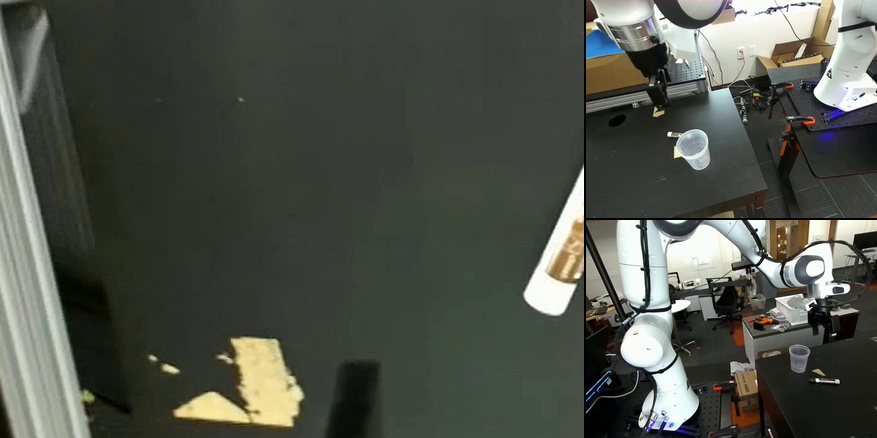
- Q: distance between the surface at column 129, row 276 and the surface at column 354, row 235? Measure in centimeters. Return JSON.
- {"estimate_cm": 12.0}
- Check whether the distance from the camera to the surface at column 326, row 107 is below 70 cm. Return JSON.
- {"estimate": true}
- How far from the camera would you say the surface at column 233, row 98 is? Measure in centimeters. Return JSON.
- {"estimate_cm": 40.6}
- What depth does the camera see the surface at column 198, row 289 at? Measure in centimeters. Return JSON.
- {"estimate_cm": 44.7}
